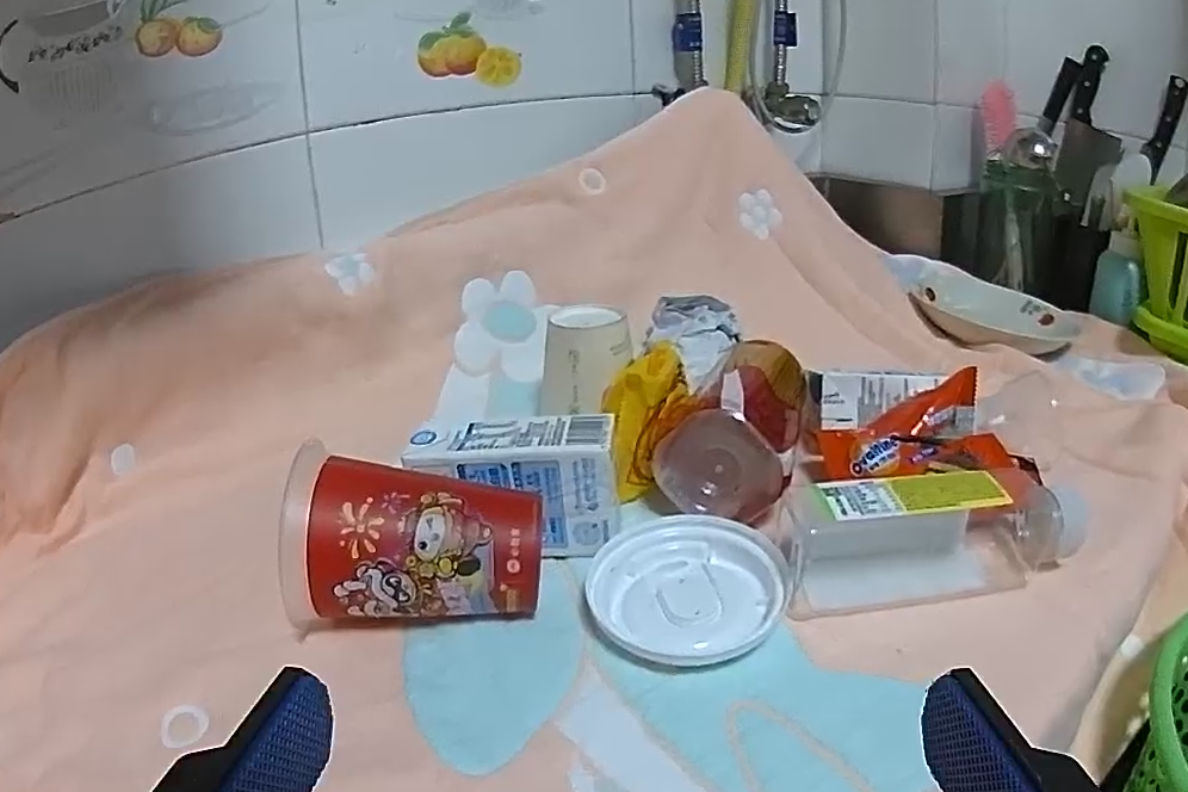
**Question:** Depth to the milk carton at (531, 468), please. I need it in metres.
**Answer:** 0.362

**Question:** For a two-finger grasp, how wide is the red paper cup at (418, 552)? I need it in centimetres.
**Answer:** 7.0

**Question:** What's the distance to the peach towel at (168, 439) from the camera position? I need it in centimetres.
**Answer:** 45.0

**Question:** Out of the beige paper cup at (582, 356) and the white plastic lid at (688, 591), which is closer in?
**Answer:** white plastic lid

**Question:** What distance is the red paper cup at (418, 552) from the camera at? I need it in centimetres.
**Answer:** 30.9

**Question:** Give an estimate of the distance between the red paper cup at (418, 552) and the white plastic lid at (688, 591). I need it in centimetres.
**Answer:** 13.2

